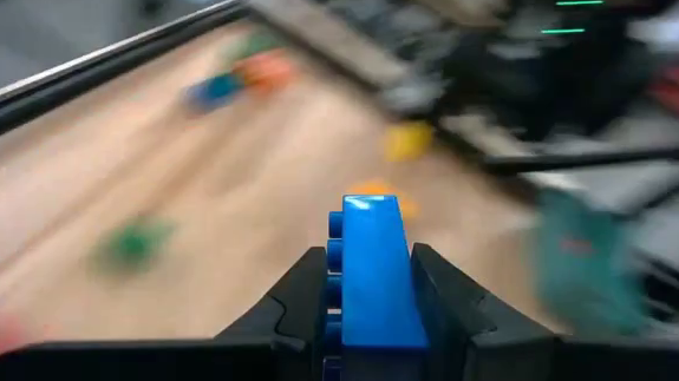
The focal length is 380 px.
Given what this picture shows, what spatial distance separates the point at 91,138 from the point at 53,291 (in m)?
0.153

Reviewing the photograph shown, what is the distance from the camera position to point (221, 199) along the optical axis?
37.4cm

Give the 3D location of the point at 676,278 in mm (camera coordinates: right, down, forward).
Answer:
(624, 165, 714)

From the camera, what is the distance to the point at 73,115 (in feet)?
1.160

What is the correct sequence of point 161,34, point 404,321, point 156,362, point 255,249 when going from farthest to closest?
point 161,34 → point 255,249 → point 404,321 → point 156,362

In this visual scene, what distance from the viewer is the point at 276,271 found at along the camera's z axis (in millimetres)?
351

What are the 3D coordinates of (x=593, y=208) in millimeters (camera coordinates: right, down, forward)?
(396, 28, 602)

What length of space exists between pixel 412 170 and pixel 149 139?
35.5cm

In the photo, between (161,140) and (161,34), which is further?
(161,34)

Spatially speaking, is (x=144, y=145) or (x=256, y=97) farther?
(x=256, y=97)

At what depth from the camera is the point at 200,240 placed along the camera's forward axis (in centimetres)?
33.5

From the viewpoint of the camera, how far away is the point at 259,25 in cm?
63.2

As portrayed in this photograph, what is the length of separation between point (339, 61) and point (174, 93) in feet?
1.001

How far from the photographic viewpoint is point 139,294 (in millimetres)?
282

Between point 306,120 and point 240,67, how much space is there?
11.6 centimetres

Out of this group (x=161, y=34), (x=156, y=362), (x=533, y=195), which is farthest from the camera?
(x=533, y=195)

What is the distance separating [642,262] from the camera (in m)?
0.708

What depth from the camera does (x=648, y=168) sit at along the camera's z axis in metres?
0.627

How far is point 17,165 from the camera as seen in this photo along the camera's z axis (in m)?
0.299

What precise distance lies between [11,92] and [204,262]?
22.6 cm

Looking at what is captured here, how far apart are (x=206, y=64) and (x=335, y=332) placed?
49.3 centimetres

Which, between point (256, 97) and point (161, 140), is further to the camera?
point (256, 97)

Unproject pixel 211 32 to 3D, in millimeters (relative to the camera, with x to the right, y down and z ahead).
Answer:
(-186, -230, 555)
